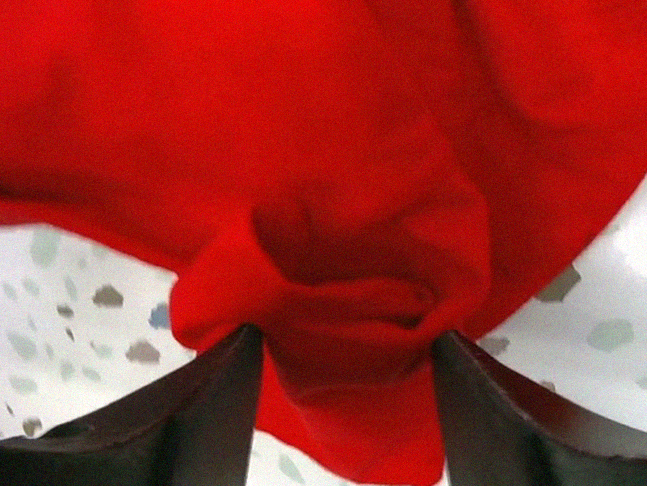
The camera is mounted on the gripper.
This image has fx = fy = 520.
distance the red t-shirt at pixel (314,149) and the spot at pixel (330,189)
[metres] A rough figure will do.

0.01 metres

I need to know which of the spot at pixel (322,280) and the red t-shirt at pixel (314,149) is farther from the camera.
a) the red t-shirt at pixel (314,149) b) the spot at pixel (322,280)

b

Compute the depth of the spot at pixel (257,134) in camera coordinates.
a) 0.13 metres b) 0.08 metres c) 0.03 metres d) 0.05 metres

a

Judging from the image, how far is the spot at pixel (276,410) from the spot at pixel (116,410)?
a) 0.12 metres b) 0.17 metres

a

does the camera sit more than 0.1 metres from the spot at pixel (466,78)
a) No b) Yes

b

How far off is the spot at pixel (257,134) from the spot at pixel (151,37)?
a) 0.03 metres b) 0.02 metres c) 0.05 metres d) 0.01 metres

a

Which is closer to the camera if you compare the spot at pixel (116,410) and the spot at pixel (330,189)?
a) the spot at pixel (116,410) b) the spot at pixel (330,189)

a

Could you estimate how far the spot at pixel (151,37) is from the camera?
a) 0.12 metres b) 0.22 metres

a

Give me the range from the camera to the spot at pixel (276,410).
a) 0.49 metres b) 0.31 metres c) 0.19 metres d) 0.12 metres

c

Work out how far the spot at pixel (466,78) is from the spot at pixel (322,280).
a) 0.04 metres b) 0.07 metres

b

